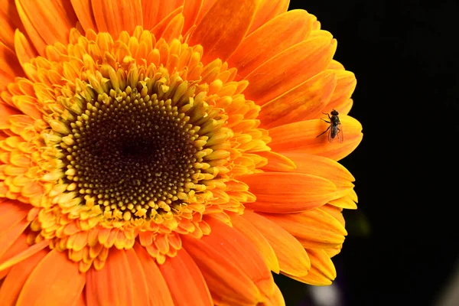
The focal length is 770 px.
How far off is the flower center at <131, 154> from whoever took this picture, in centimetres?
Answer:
14.8 centimetres.
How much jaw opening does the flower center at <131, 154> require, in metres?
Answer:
0.025 metres.
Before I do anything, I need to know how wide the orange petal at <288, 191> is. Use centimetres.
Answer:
0.7 centimetres.
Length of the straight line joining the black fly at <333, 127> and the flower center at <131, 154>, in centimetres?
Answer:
4.0 centimetres.
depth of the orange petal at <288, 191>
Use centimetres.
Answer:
13.3 centimetres.
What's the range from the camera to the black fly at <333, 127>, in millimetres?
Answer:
134 millimetres.
